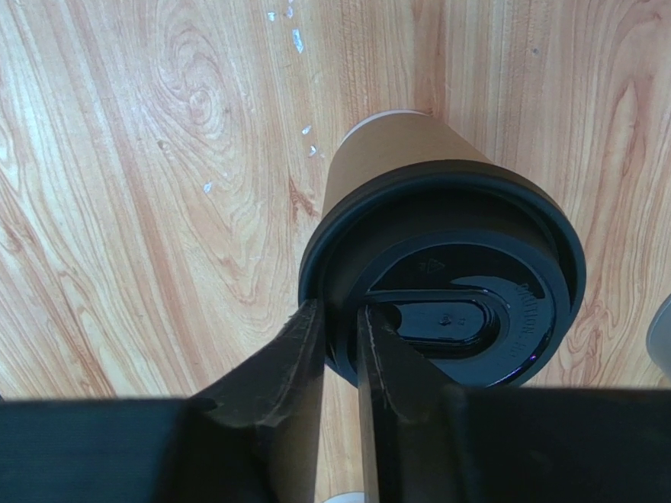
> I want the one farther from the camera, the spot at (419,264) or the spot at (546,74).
The spot at (546,74).
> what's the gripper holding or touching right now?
its fingertips look to be at the rim of the black lid.
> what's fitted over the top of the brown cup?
lid
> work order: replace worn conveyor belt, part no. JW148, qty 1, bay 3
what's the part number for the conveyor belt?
part no. JW148
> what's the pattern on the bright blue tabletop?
it's not blue, it's light wood grain
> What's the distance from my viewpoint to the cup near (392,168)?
0.139 m.
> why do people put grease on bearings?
it cuts friction and wear so the parts turn smoothly and last longer.
